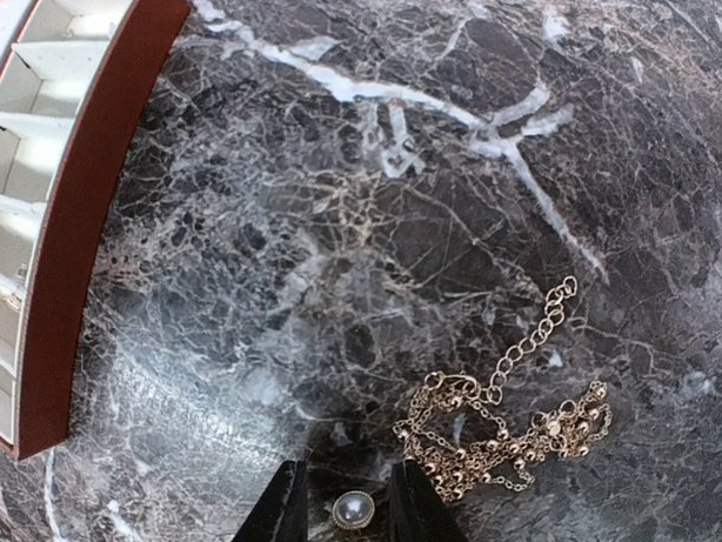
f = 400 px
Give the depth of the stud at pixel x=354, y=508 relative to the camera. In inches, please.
Measured from the camera, the stud at pixel x=354, y=508 is 3.8 in away.

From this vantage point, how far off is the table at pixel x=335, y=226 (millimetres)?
The z-distance from the camera to the table at pixel x=335, y=226 is 101 mm.

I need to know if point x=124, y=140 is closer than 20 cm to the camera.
Yes.

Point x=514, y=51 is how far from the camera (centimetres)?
Seen from the camera, point x=514, y=51 lies at a depth of 10.0 cm.

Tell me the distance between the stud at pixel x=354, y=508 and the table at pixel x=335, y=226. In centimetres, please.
The table at pixel x=335, y=226 lies at a distance from the stud at pixel x=354, y=508 of about 7.6 cm.

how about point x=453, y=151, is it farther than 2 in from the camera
Yes.

